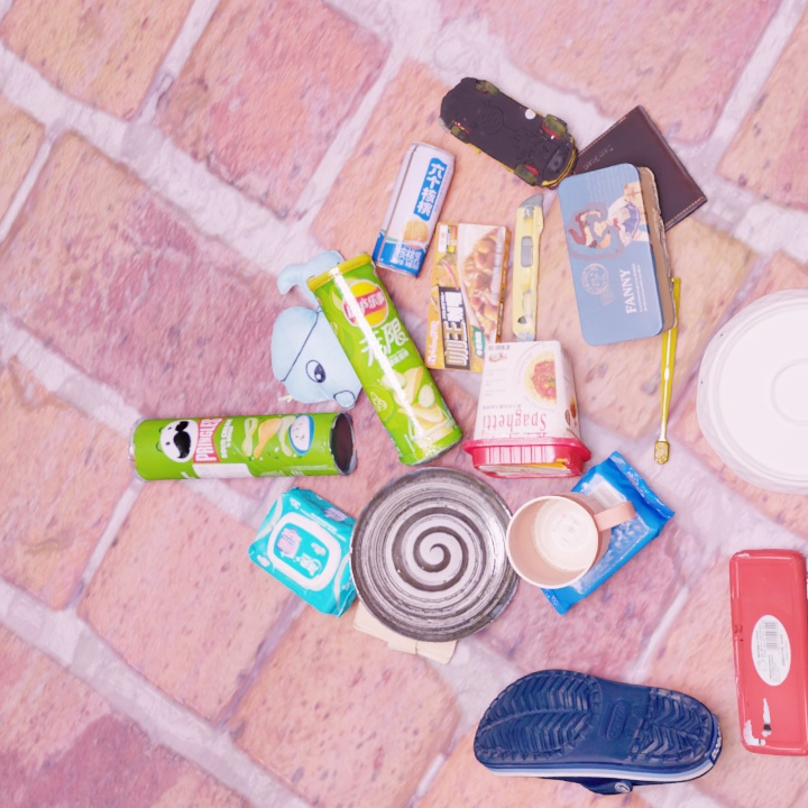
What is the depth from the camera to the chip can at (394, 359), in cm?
105.3
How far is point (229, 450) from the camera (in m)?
1.069
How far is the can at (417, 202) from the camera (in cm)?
107.4
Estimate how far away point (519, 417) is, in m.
0.968
